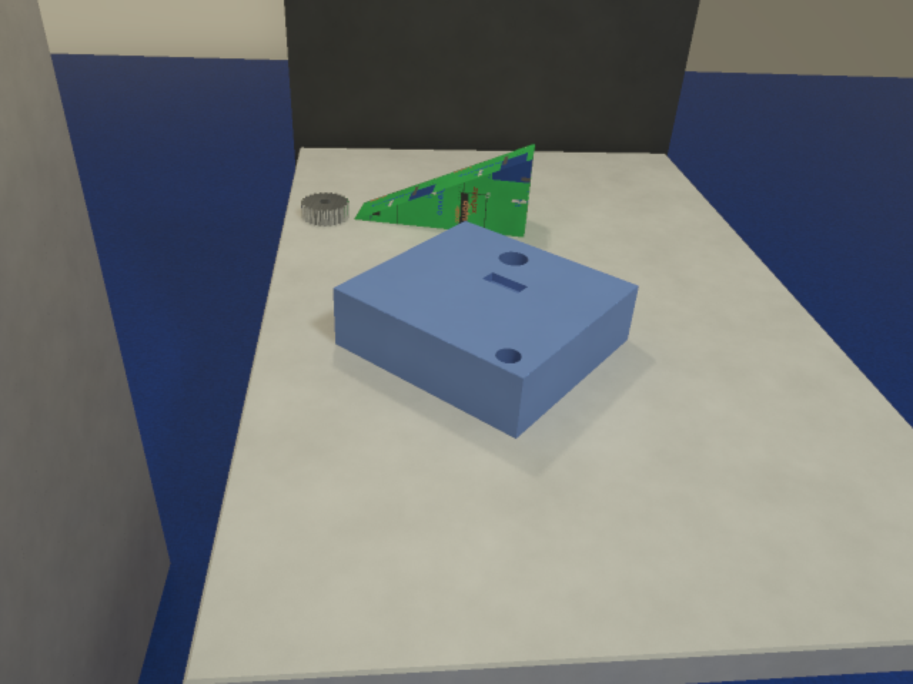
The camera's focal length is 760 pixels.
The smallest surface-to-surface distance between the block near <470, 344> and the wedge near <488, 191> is 0.095 m.
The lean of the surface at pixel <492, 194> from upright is 0 deg.
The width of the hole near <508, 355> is 0.020 m.
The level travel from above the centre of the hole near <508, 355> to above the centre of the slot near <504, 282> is 0.111 m.
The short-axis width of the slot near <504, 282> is 0.016 m.
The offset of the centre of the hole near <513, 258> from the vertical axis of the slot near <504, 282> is 0.047 m.
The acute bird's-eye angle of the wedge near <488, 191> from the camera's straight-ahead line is 84 deg.
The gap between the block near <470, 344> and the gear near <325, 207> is 0.169 m.
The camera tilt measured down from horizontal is 34 deg.
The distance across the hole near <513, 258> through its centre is 0.027 m.
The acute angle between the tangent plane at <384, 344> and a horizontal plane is 90 deg.
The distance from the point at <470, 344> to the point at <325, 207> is 0.360 m.
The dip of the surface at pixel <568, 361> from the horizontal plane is 90 deg.
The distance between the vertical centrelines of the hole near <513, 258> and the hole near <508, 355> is 0.157 m.
